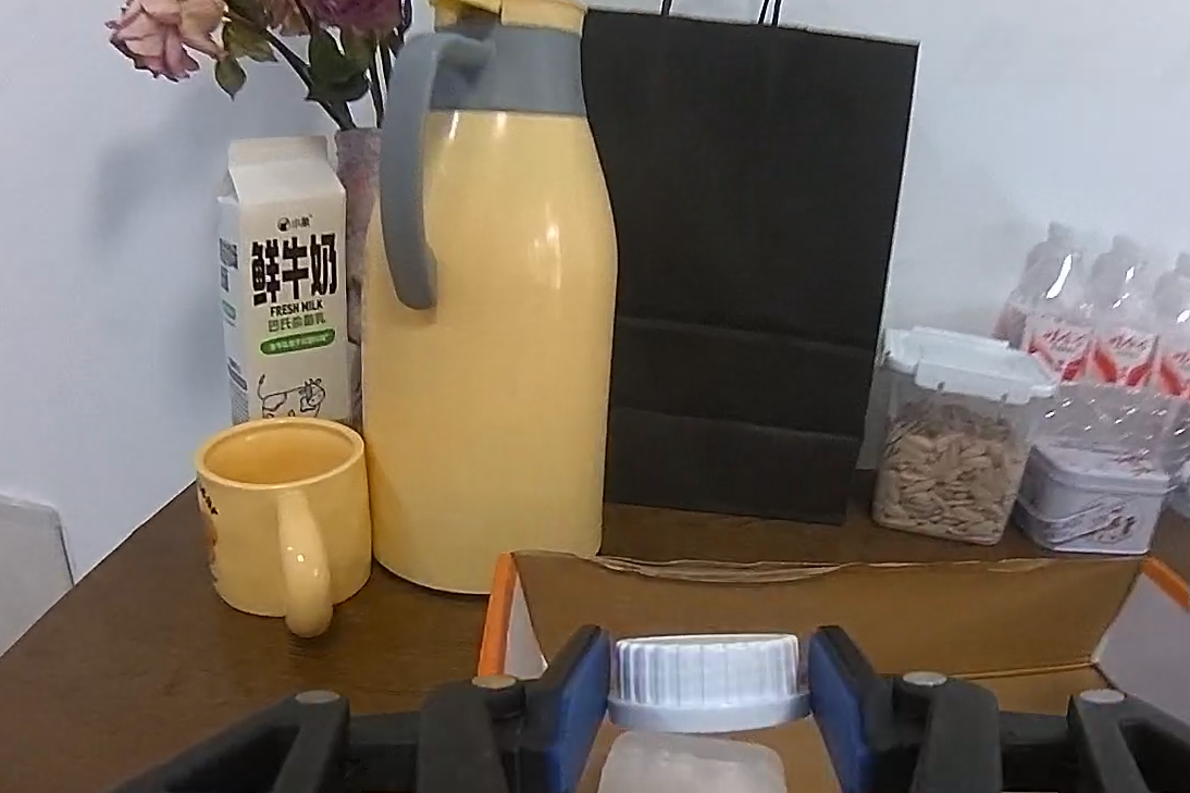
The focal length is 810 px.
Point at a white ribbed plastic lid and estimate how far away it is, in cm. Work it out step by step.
Location: (703, 679)
Edge pixels: (611, 686), (804, 680)
Apparent span = √((804 - 611)² + (686 - 680)²) = 193 px
Physical span ≈ 3.2 cm
Depth = focal length × physical span / apparent span = 810 × 3.2 / 193 = 13.4 cm
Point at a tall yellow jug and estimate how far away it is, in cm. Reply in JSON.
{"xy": [491, 247], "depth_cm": 36.4}
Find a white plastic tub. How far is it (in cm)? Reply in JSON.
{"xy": [1083, 502], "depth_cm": 54.3}
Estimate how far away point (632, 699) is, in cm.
12.6
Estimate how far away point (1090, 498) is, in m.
0.542
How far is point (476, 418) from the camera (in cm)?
39.0
